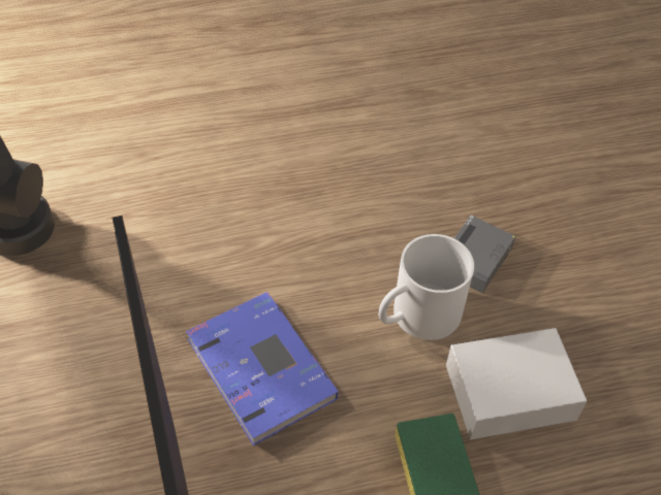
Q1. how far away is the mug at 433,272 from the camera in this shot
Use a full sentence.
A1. Along the camera's viewing axis, the mug at 433,272 is 1162 mm out.

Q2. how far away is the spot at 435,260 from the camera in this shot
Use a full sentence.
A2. Along the camera's viewing axis, the spot at 435,260 is 1141 mm out.

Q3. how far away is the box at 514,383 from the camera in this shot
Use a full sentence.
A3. Along the camera's viewing axis, the box at 514,383 is 1041 mm out.

